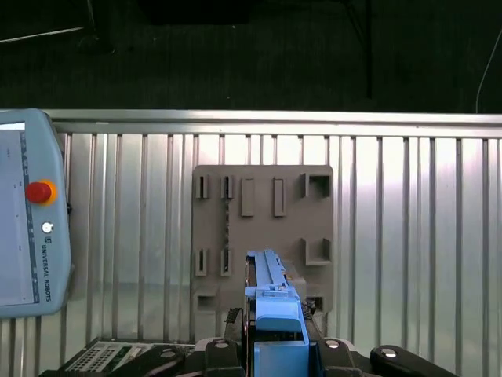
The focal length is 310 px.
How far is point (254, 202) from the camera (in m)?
0.457
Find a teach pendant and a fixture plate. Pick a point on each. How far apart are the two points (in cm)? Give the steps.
Teach pendant: at (23, 228), depth ≈ 43.8 cm
Fixture plate: at (263, 228), depth ≈ 45.6 cm
Gap in the image plane ≈ 34.2 cm
Depth gap = 45.6 − 43.8 = 1.8 cm
Distance = √(gap in the image plane² + depth gap²) = √(34.2² + 1.8²) = 34.2 cm
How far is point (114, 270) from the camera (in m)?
0.469
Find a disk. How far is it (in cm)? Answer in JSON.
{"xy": [271, 301], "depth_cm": 12.8}
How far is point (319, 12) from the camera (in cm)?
130.8
